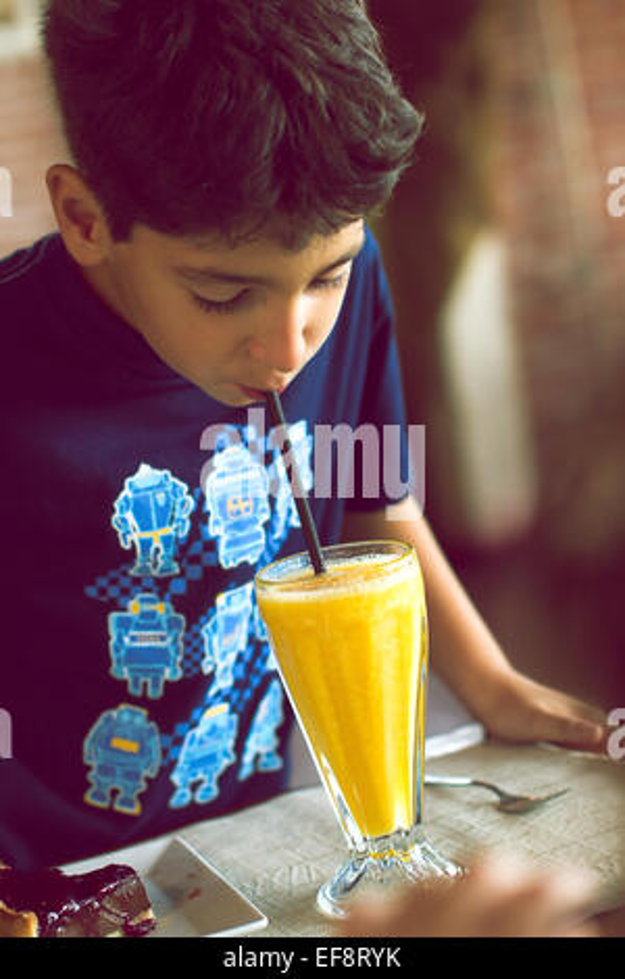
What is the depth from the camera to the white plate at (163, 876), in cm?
87.9
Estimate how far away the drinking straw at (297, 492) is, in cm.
91.2
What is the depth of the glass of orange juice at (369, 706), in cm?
89.3
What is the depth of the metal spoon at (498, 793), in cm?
95.4
